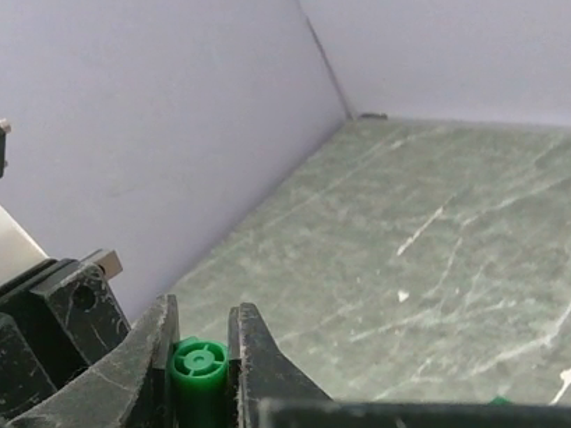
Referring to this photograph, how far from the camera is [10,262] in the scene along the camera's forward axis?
0.629 ft

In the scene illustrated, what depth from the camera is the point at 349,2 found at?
832mm

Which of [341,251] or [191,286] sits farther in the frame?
[191,286]

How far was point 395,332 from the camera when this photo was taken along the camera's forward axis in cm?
58.1

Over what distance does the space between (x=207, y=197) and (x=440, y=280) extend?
37.3cm

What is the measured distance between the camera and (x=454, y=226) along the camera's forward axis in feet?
2.18

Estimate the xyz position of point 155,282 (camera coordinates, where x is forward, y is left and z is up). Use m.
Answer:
(0.828, 0.182, -0.095)

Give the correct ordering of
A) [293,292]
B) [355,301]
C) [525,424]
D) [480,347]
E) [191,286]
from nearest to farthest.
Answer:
1. [525,424]
2. [480,347]
3. [355,301]
4. [293,292]
5. [191,286]

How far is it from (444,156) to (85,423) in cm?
74.3

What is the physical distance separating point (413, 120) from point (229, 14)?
0.30 metres

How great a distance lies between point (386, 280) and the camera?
0.65 m

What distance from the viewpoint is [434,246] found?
25.72 inches

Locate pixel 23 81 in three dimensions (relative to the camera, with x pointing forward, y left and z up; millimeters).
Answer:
(683, 304, 153)

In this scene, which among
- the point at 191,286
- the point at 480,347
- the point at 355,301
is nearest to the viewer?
the point at 480,347

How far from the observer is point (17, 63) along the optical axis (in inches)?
26.62

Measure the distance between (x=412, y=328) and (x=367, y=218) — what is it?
7.86 inches

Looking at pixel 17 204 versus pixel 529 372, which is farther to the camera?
pixel 17 204

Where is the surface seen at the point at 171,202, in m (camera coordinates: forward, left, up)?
(0.823, 0.158, 0.015)

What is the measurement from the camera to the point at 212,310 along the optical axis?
2.417ft

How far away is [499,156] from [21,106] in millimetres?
556

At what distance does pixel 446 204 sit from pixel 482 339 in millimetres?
205

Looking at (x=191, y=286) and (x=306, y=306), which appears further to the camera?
(x=191, y=286)

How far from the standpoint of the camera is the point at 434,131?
2.733 ft
